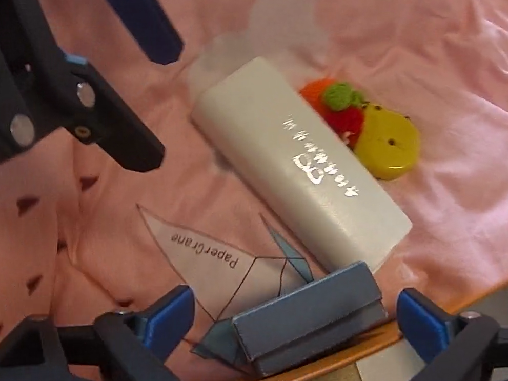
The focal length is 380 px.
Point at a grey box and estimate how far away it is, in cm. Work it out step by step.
Pixel: (308, 320)
Edges: (243, 350), (380, 290)
Span in pixels = sqrt((380 - 243)^2 + (350 - 290)^2) = 150 px
Real span ≈ 7.4 cm
Distance from the camera = focal length * real span / span in pixels = 380 * 7.4 / 150 = 18.7 cm
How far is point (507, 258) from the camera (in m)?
0.275
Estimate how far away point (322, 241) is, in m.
0.240
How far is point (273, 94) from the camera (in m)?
0.244
